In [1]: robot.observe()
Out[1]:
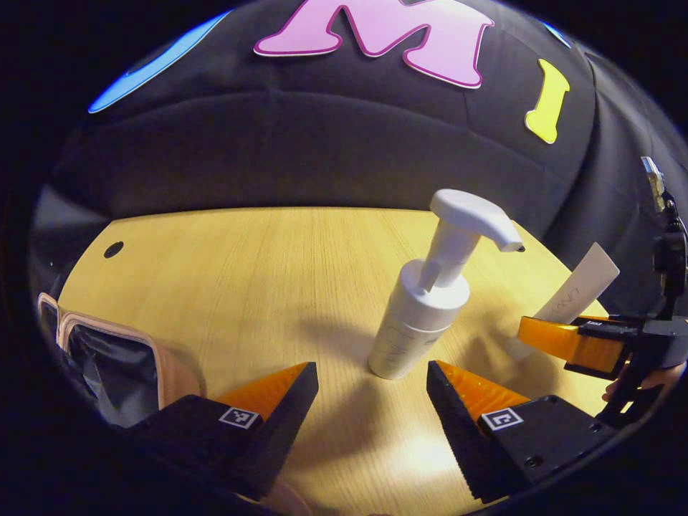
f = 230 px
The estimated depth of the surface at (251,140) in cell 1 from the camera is 30 centimetres.
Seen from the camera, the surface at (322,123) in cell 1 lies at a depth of 30 centimetres.
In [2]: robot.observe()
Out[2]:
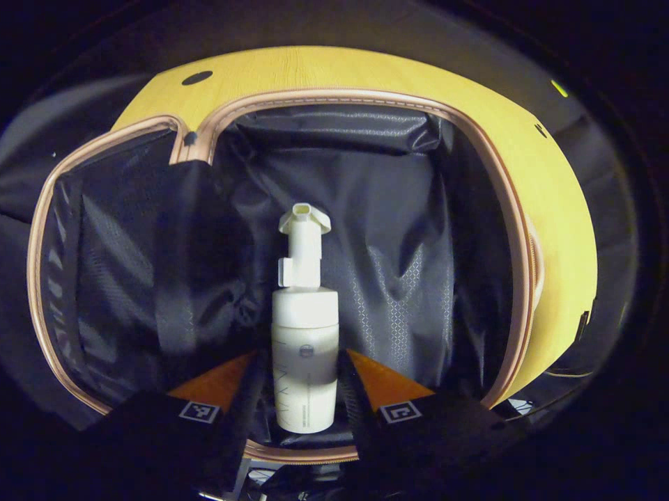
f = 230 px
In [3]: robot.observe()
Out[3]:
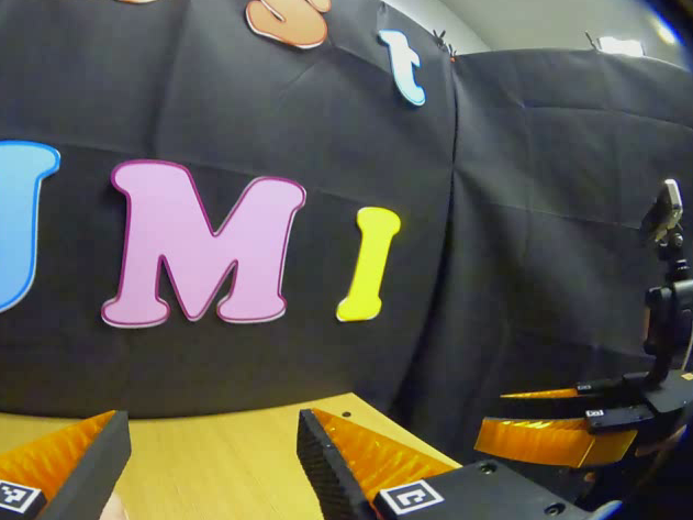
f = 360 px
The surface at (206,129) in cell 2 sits 13 centimetres from the camera.
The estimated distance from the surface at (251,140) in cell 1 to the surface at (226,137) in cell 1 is 5 centimetres.
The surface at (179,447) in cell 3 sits 56 centimetres from the camera.
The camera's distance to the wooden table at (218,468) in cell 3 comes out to 54 centimetres.
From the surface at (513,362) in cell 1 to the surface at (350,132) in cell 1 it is 44 centimetres.
